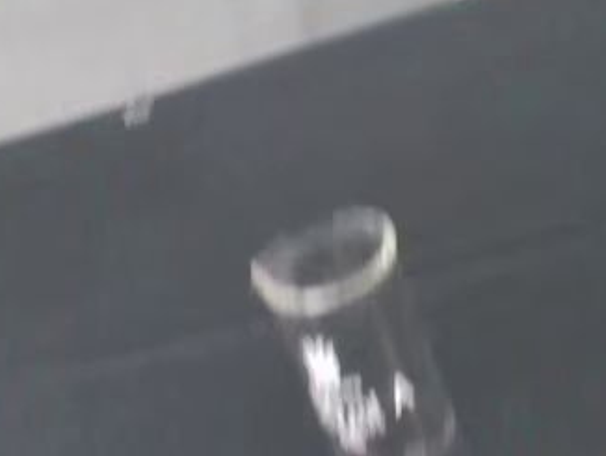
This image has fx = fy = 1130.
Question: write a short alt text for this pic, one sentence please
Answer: a blurry, tilted view of a clear container with white markings against a dark grey surface, with a pale area in the top left corner.

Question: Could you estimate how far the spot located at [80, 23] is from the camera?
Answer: Approximately 68.0 in.

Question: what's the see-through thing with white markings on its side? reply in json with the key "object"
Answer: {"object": "clear container"}

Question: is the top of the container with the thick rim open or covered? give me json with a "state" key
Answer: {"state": "open"}

